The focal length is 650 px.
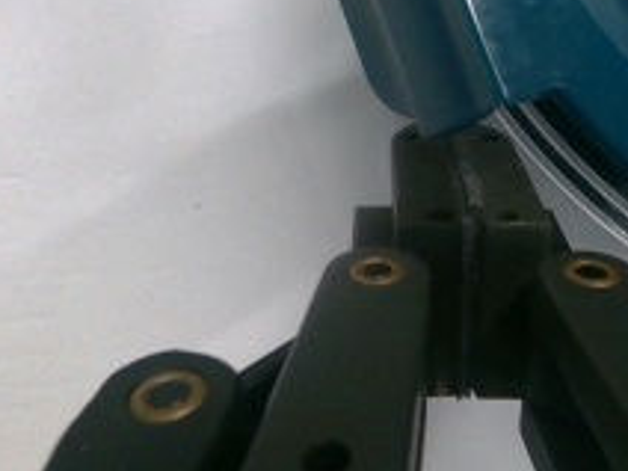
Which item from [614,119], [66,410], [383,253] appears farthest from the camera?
[66,410]

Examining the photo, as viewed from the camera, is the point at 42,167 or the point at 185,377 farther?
the point at 42,167

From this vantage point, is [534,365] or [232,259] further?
[232,259]

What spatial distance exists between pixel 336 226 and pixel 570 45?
0.074m

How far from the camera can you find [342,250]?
129mm

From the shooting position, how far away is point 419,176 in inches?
3.60

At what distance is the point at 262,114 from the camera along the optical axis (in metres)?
0.131

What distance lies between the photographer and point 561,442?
7.3 cm

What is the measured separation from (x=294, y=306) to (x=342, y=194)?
0.080ft

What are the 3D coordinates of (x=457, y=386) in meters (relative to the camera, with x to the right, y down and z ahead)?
(0.019, 0.020, 0.086)

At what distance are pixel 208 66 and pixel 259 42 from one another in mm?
12

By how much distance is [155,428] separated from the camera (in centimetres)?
5.9

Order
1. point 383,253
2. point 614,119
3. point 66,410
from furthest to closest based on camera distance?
point 66,410, point 383,253, point 614,119

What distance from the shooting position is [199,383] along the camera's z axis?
0.064m

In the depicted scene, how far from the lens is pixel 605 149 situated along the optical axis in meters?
0.060

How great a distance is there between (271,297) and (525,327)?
0.185 feet

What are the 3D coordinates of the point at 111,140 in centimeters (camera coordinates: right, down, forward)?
(-3.7, -1.8, 12.6)

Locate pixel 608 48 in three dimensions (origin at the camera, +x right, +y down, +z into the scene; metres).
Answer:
(0.030, -0.019, 0.061)

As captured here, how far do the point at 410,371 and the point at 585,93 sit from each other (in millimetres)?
32

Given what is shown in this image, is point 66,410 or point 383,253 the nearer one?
point 383,253

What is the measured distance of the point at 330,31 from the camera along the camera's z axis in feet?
0.451

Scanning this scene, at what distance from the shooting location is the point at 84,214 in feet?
0.402

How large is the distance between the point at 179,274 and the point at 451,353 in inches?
2.29
